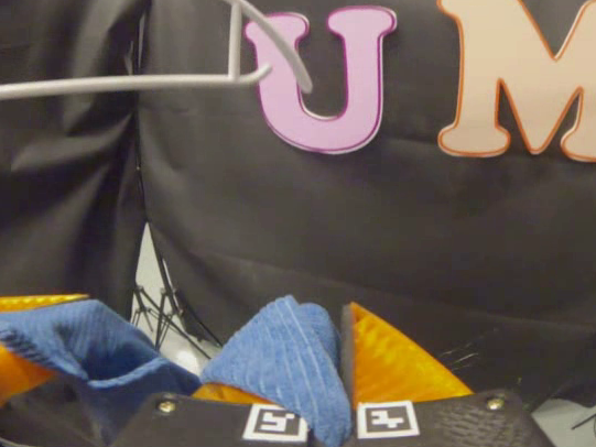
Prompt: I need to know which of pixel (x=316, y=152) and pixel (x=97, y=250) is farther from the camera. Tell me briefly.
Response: Pixel (x=97, y=250) is further.

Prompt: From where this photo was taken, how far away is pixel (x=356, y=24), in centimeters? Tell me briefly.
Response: 48.4 centimeters or so.

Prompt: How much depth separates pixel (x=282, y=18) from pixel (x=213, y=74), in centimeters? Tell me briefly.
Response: Roughly 11.9 centimeters farther from the camera.

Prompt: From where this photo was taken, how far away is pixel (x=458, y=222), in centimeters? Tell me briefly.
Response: Roughly 55.6 centimeters from the viewpoint.

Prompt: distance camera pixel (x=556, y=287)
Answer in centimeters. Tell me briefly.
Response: About 51.2 centimeters from the camera.

